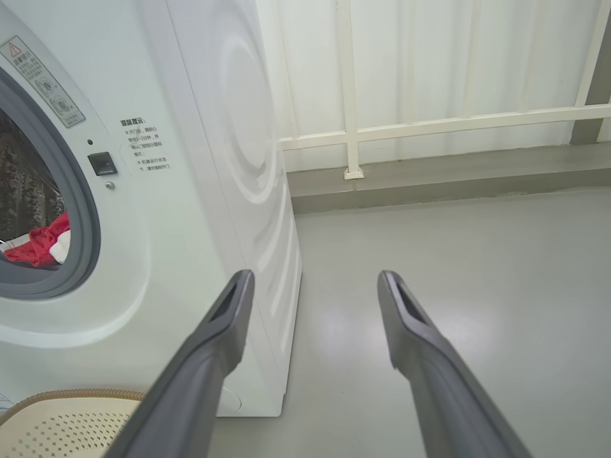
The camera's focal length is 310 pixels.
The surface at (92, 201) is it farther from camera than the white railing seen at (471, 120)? No
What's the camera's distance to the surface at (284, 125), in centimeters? About 126.2 cm
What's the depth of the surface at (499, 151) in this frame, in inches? About 52.7 in
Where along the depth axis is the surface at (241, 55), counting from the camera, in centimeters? About 48.5 cm
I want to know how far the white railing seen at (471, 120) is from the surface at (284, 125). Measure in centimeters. About 70.4 cm
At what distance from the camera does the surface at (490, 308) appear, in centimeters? About 69.5 cm
